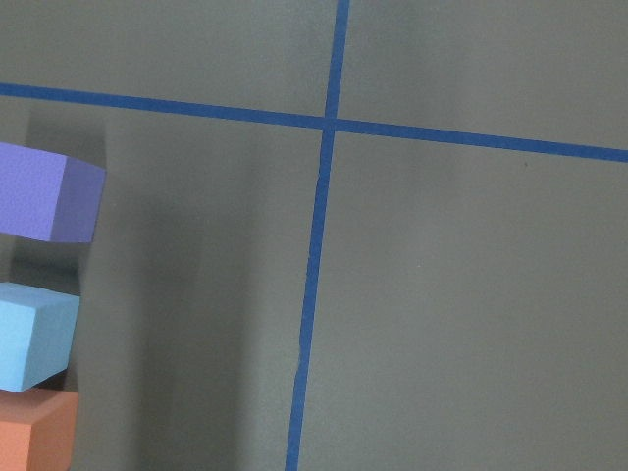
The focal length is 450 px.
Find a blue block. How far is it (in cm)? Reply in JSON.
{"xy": [37, 316], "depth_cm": 31.1}
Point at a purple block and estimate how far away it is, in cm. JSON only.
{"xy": [51, 191], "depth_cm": 30.6}
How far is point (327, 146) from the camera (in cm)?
36.8
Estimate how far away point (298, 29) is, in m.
0.37
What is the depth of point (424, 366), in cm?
36.7
